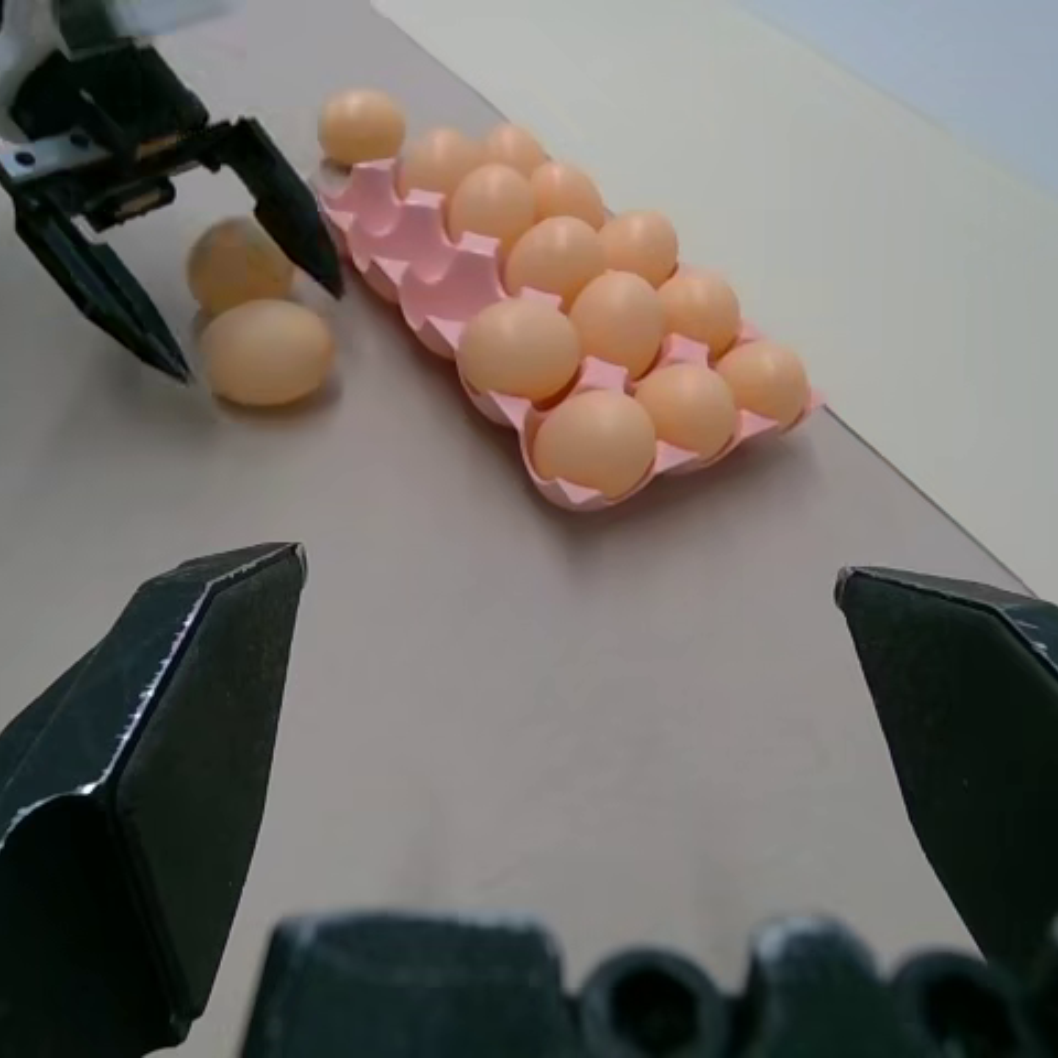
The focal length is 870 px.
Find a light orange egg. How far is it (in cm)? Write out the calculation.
Pixel: (620, 318)
Edge pixels: (577, 299), (663, 339)
Span in pixels = √((663 - 577)² + (339 - 299)²) = 95 px
True span ≈ 3.7 cm
Depth = focal length × true span / span in pixels = 870 × 3.7 / 95 = 33.9 cm
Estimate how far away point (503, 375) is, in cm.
30.8
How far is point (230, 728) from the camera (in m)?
0.076
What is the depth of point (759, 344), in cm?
34.8
